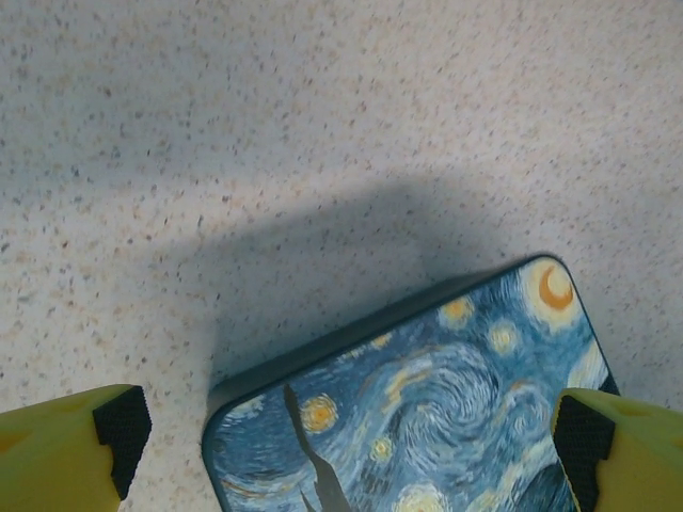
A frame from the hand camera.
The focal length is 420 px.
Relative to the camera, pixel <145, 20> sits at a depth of 22.8cm.
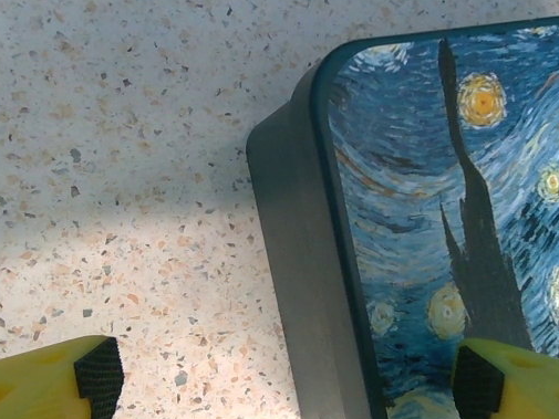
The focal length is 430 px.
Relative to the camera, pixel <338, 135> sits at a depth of 8.5cm.
